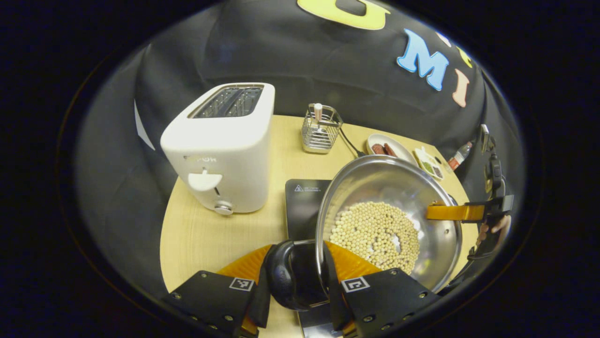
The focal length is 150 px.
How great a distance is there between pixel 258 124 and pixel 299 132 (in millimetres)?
310

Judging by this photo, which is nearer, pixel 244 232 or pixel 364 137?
pixel 244 232

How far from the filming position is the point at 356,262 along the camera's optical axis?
0.090 meters

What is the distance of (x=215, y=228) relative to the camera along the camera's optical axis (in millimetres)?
221

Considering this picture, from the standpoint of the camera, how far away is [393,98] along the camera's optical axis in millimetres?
467

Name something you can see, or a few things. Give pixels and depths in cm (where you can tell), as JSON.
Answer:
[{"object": "white toaster", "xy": [220, 150], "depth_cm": 13.5}, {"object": "black induction cooktop", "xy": [304, 199], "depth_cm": 25.0}, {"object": "wire basket", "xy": [320, 130]}, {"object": "steel pot", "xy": [375, 183], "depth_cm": 22.9}]

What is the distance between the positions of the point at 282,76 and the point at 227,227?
492mm

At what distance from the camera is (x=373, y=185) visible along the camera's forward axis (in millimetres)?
230

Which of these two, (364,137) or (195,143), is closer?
(195,143)

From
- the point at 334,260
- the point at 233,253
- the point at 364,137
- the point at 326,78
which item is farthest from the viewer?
the point at 364,137

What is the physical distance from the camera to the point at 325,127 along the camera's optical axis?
0.361m

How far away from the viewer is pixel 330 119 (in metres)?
0.390

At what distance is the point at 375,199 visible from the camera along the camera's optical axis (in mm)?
239

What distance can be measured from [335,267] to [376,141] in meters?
0.521

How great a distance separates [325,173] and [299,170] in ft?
0.214

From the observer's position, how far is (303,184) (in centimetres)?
26.9

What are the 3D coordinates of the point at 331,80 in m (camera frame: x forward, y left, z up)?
(0.412, -0.104, 0.353)

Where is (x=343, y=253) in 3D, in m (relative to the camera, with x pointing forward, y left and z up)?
(0.106, -0.036, -0.077)
